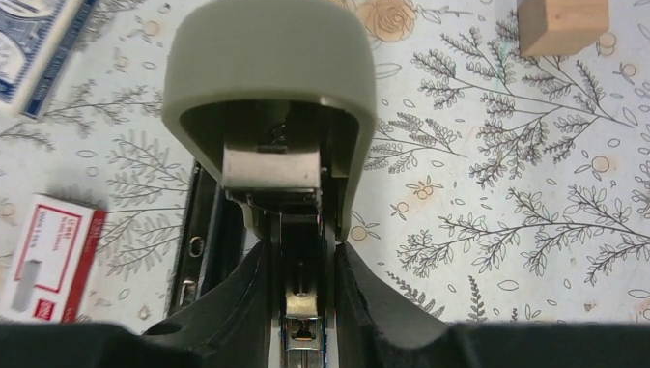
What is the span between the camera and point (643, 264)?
0.731 feet

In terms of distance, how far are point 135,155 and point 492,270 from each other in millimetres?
207

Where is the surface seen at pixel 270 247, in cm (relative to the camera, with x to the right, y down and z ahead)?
(-1.7, 2.0, 13.1)

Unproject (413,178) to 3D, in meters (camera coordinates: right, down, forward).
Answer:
(0.048, -0.003, 0.231)

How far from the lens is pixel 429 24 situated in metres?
0.242

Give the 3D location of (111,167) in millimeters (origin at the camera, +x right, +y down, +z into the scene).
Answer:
(-123, -9, 235)

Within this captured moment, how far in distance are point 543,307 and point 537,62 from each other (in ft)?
0.438

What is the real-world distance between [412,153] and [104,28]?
0.641 feet

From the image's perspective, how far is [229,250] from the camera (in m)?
0.215

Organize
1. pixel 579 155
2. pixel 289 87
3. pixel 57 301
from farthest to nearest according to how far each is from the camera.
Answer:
pixel 579 155
pixel 57 301
pixel 289 87

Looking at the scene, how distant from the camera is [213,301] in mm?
88

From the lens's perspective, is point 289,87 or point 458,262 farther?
point 458,262

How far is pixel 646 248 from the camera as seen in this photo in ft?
0.735

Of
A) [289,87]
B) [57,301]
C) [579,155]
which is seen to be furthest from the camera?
[579,155]

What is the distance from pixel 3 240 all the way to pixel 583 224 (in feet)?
1.064

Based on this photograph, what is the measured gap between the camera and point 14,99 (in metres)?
0.220

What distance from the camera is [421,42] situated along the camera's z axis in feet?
0.790

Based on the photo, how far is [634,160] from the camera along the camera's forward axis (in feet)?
0.754

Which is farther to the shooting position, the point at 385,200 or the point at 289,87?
the point at 385,200

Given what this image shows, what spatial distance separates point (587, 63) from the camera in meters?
0.237

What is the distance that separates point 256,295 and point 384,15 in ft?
0.650

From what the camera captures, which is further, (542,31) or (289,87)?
(542,31)

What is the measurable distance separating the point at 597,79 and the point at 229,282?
0.234m
